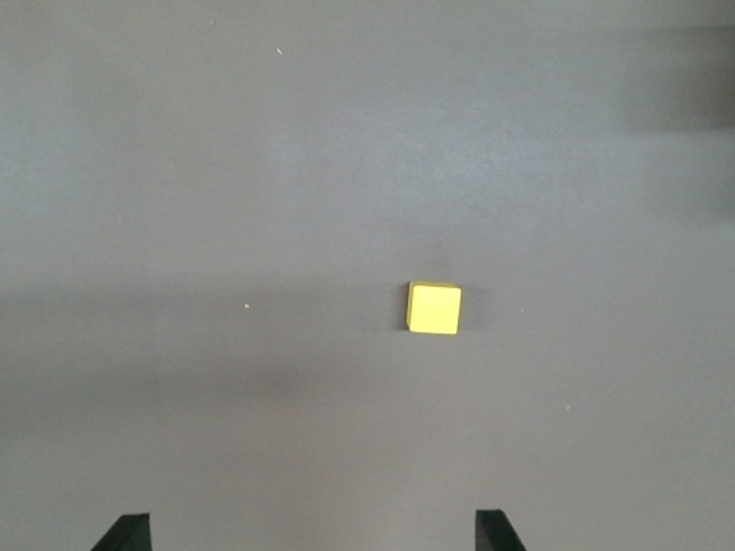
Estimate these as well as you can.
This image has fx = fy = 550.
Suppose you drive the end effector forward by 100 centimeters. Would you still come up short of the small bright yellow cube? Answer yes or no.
no
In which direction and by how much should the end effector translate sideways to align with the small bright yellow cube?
right 10 centimeters
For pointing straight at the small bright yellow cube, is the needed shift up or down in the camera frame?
up
